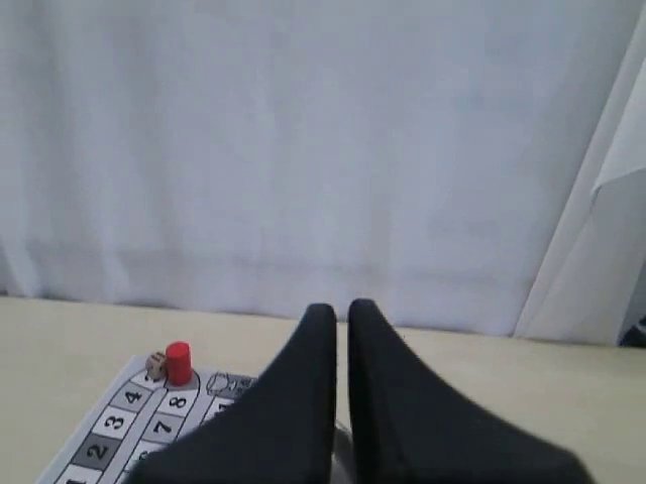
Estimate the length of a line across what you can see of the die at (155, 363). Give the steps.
True size ≈ 4.3 cm
Edge pixels: (155, 352), (155, 380)
Size in the image = 380 − 352 = 28 px
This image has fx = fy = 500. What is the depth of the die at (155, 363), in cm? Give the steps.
Depth = focal length × true size ÷ size in the image = 500 × 4.3 ÷ 28 = 76.8 cm
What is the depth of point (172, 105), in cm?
75.4
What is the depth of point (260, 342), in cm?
84.6
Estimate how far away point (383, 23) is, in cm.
68.5
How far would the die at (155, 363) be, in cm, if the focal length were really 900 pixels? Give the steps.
Depth = focal length × true size ÷ size in the image = 900 × 4.3 ÷ 28 = 138.2 cm
